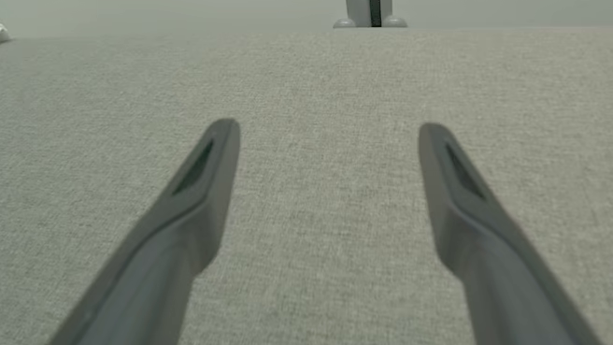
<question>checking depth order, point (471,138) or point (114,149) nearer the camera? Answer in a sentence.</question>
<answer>Measured from the camera, the closer of point (471,138) and point (114,149) is point (471,138).</answer>
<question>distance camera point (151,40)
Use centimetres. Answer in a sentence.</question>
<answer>The camera's distance to point (151,40) comes out to 45.5cm.</answer>
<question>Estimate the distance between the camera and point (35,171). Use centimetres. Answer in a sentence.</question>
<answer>The camera is separated from point (35,171) by 29.0cm.</answer>
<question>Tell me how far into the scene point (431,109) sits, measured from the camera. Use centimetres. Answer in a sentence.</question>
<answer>Point (431,109) is at a depth of 27.6cm.</answer>
